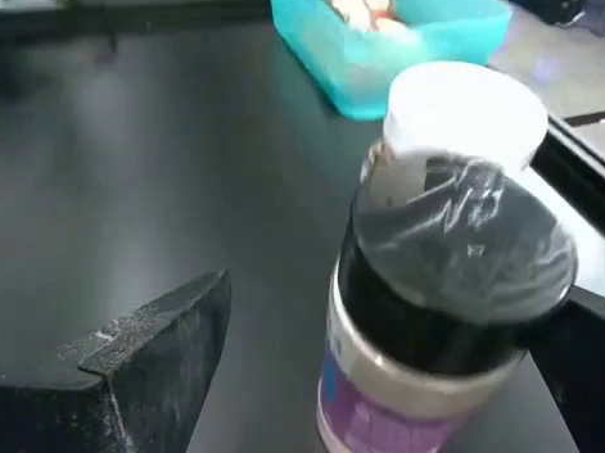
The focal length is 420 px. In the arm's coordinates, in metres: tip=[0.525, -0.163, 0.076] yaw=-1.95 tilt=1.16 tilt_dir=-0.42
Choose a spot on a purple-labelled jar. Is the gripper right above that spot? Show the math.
Purple-labelled jar: pixel (448, 326)
Where the gripper would land: (382, 289)
Offset right in the picture: about 0.004 m
Offset up in the picture: about -0.027 m
Picture right, in the arm's axes = (cos(yaw), sin(yaw)) = (cos(-1.95), sin(-1.95)) = (-0.370, -0.929)
Picture up, in the arm's axes = (-sin(yaw), cos(yaw)) = (0.929, -0.370)
Move = offset right * picture right + offset up * picture up = 0.004 * (-0.370, -0.929) + (-0.027) * (0.929, -0.370) = (-0.027, 0.006) m
Target = tip + move = (0.525, -0.163) + (-0.027, 0.006) = (0.498, -0.157) m
Length of the move = sqrt((-0.027)^2 + 0.006^2) = 0.028 m
Lined up (within 0.02 m)? 0.028 >= 0.02, so no
